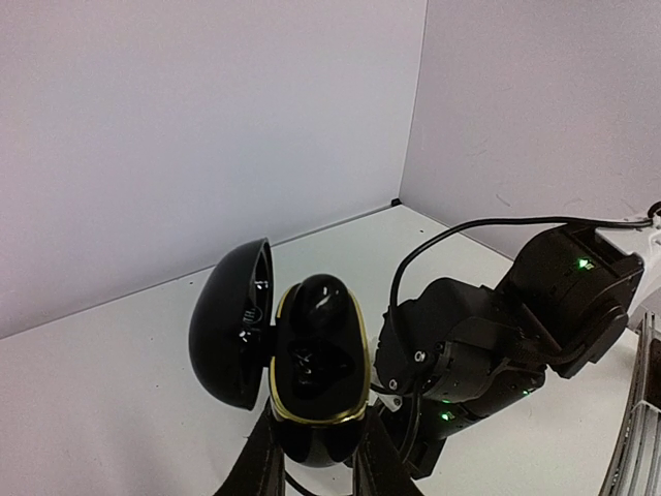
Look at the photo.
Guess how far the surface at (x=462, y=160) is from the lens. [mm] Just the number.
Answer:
820
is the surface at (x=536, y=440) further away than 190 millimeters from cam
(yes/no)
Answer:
Yes.
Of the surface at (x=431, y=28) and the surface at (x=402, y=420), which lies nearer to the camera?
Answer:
surface at (x=402, y=420)
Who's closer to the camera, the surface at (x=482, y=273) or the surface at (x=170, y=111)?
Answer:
surface at (x=170, y=111)
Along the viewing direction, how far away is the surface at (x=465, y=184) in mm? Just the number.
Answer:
834
